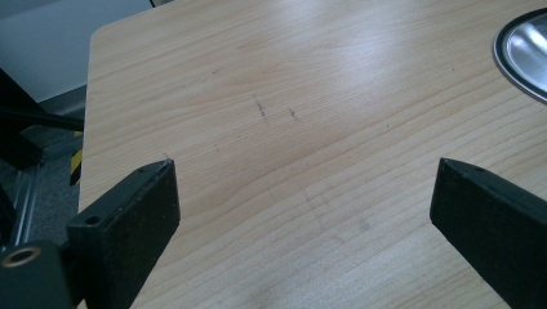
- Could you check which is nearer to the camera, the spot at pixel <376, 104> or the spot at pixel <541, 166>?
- The spot at pixel <541, 166>
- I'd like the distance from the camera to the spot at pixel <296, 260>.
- About 15.9 cm
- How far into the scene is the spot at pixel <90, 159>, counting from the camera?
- About 23.1 cm
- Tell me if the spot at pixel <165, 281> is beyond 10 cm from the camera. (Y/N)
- Y
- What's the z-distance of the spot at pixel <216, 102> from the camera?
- About 24.8 cm
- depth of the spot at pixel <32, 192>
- About 106.6 cm
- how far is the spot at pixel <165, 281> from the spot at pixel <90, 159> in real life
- About 13.2 cm
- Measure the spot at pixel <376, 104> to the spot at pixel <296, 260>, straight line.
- About 13.1 cm
